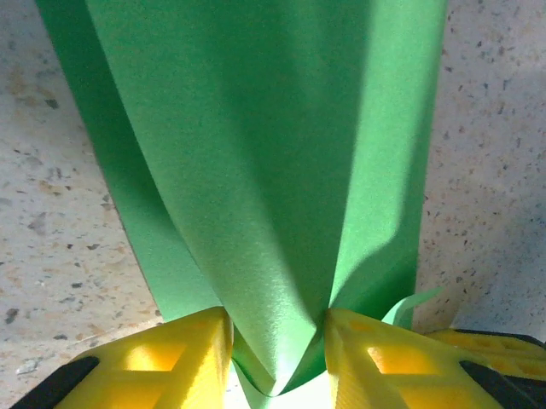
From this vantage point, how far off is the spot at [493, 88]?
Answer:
That's 11.7 cm.
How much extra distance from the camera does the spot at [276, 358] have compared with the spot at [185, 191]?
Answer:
2.5 cm more distance.
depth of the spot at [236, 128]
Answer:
Looks like 8.3 cm.
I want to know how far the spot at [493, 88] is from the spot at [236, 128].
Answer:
Straight line: 9.6 cm.
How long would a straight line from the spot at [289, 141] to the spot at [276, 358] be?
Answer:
roughly 7.0 cm
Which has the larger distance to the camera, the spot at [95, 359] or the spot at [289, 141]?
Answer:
The spot at [289, 141] is more distant.
